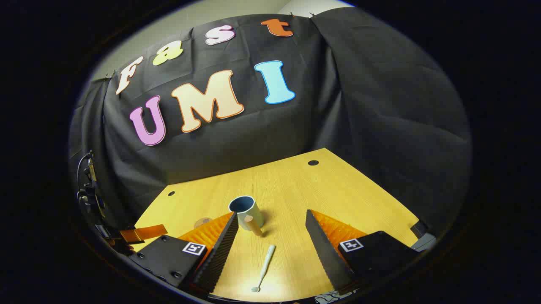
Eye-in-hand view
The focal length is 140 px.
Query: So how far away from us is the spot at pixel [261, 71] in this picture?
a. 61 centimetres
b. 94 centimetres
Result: a
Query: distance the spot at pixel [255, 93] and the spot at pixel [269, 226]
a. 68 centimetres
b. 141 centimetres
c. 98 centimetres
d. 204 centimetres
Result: a
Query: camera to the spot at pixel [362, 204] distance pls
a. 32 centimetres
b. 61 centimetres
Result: a
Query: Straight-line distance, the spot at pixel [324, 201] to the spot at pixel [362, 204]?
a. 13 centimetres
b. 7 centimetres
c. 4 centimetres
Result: a
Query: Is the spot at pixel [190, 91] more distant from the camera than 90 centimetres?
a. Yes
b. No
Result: b
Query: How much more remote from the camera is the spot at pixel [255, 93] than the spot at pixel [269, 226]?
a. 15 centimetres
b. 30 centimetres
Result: b
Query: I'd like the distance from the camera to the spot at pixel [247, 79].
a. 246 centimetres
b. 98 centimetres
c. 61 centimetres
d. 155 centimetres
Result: c
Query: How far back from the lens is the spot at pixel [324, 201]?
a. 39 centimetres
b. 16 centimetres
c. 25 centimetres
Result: a
